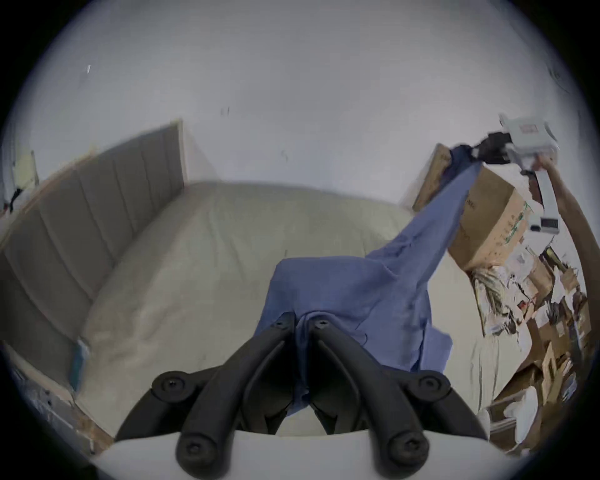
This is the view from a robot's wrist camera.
Find how much deeper pixel (320,163) is than pixel (154,208) in this image. Round it.
Answer: Approximately 30 cm.
In terms of distance from the camera, does pixel (425,108) exceed pixel (247,350)? Yes or no?
Answer: Yes.
What is the depth value of pixel (242,297)? Round it.
Answer: Approximately 42 cm.
Would you say pixel (297,157) or pixel (233,279) is farther from the camera?
Answer: Pixel (297,157).
